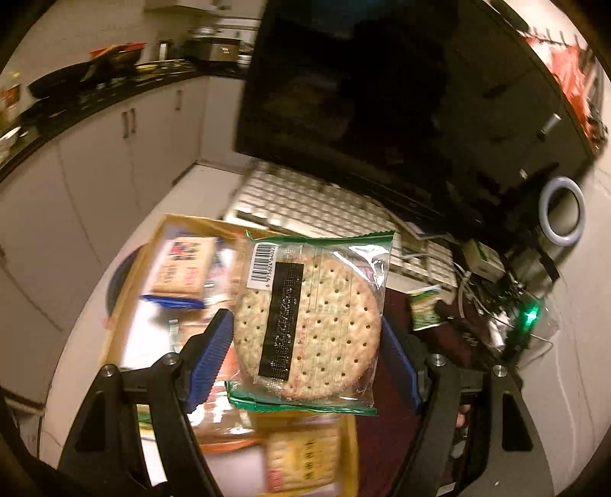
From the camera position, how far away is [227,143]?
1.425m

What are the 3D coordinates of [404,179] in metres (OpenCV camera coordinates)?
(0.180, -0.129, 0.378)

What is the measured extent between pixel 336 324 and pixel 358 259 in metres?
0.035

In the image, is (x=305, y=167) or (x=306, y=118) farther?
(x=305, y=167)

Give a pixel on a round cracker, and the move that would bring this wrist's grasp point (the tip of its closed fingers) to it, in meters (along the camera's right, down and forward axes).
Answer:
(309,325), offset (0.003, -0.001, -0.027)

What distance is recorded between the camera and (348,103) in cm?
29.1

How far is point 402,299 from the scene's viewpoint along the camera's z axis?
0.346m

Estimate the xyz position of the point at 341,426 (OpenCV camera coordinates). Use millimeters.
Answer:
(35, 158, 169)

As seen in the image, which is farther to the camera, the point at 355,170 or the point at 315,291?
the point at 355,170

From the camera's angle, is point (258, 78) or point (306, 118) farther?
point (306, 118)

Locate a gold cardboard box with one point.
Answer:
(126, 283)

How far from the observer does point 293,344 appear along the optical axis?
10.1 centimetres

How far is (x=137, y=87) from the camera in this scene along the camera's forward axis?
0.600 metres

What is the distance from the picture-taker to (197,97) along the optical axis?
107.9cm

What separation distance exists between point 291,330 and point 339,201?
12.43 inches

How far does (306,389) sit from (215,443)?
11.0cm

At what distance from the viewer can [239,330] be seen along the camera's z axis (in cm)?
10.7

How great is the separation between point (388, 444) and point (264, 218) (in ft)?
1.110

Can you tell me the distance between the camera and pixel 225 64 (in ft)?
3.382
